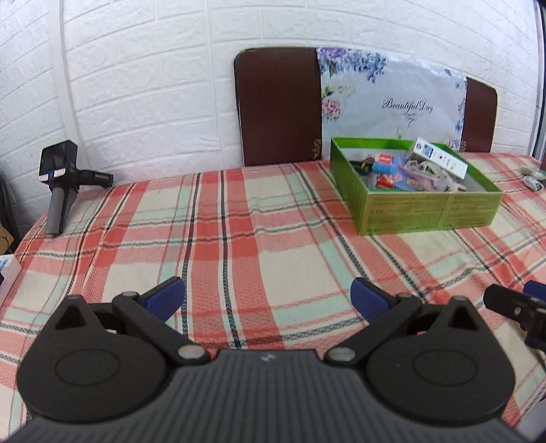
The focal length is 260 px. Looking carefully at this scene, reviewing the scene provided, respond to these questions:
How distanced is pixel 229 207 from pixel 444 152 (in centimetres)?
37.8

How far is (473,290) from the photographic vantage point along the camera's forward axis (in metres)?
0.22

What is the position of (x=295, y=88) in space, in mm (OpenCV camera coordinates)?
(54, -250, 437)

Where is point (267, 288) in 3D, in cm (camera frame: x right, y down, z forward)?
(0.1, 6.9, 25.5)

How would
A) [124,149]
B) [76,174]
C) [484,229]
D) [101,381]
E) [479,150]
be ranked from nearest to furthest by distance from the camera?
[101,381], [484,229], [76,174], [124,149], [479,150]

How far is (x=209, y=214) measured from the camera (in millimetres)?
368

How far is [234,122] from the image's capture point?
47.6 centimetres

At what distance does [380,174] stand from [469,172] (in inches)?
8.14

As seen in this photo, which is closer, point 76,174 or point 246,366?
point 246,366

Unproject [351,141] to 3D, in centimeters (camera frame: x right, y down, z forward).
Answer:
(15.6, -14.4, 43.3)

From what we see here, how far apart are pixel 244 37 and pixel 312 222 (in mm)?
359

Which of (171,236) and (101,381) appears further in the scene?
(171,236)

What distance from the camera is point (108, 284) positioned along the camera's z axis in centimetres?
25.6

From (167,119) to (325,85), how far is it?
0.32 meters

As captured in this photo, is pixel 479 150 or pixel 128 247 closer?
pixel 128 247

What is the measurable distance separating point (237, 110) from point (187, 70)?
0.13 meters

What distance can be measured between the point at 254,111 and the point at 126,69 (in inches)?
10.72

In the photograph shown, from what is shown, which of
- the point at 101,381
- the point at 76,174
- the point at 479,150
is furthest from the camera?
the point at 479,150

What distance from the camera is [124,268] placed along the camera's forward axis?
277 millimetres

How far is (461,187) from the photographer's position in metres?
0.32

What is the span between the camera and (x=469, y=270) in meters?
0.24

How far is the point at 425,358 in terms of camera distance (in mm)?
50

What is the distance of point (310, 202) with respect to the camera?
37.7cm
